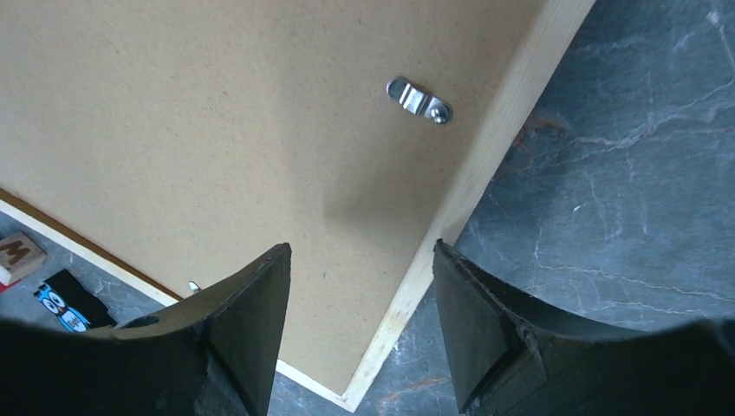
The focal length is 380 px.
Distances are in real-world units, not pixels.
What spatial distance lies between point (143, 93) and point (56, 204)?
14.8 cm

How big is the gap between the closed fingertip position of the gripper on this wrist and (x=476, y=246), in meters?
0.055

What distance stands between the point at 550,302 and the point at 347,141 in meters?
0.116

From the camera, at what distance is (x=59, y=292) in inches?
12.86

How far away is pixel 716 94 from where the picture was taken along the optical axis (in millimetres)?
112

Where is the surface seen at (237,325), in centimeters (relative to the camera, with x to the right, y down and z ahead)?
(-3.0, 2.7, 8.6)

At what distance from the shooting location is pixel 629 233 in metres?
0.142

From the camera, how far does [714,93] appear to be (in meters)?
0.112

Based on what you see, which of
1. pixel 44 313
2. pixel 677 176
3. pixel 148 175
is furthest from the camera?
pixel 44 313

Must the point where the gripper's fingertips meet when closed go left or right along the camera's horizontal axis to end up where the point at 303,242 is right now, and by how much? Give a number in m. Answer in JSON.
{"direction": "left", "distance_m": 0.030}

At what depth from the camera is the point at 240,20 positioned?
14.8cm

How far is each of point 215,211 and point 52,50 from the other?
11.7 centimetres

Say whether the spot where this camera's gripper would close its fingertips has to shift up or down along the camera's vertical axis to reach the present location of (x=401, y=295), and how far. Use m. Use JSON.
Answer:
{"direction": "down", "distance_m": 0.027}

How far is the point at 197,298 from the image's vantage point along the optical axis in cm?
9.0

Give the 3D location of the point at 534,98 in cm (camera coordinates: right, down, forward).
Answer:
(5.7, -3.7, 12.5)

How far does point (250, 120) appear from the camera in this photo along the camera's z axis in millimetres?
170

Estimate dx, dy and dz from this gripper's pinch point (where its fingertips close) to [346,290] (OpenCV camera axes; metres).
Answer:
(-0.009, 0.027, 0.051)

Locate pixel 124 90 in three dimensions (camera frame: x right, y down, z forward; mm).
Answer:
(-123, -61, 189)

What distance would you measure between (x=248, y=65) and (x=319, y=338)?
6.20 inches

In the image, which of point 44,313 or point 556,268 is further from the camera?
point 44,313

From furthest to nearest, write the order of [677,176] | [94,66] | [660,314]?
[94,66]
[660,314]
[677,176]

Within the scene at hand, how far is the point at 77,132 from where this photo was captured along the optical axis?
0.719 feet

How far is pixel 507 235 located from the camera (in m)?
0.160

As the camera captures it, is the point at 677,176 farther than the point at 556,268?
No

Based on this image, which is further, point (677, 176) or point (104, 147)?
point (104, 147)

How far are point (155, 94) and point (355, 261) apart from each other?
0.421 ft
